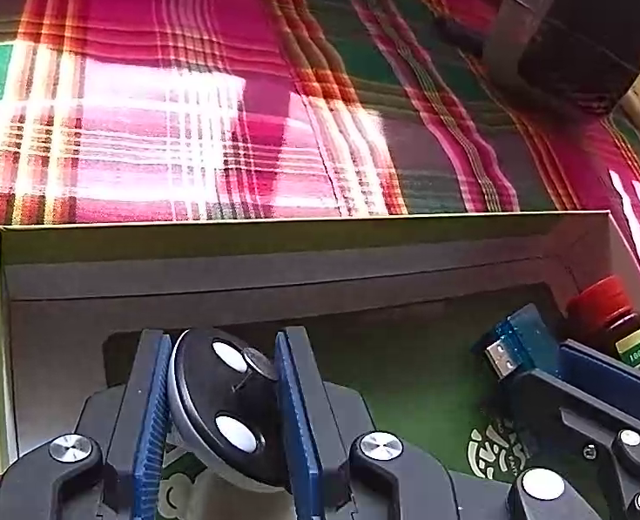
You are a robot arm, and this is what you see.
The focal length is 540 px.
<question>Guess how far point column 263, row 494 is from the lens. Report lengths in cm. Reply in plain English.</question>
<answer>Measured from the camera, point column 263, row 494 is 11.3 cm away.</answer>
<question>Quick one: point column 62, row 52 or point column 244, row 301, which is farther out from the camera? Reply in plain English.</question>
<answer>Depth comparison of point column 244, row 301 and point column 62, row 52: the farther is point column 62, row 52.</answer>
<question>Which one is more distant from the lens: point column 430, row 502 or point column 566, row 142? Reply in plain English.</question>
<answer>Comparing point column 566, row 142 and point column 430, row 502, the more distant object is point column 566, row 142.</answer>
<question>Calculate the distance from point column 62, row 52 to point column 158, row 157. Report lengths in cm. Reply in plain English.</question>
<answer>The estimated distance from point column 158, row 157 to point column 62, row 52 is 6.9 cm.</answer>
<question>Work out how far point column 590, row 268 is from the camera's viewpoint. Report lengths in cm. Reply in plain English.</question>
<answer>The depth at point column 590, row 268 is 23.4 cm.</answer>
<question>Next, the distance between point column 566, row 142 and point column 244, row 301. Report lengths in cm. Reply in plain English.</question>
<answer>The distance from point column 566, row 142 to point column 244, row 301 is 27.6 cm.</answer>
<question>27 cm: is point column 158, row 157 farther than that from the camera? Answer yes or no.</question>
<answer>No.</answer>
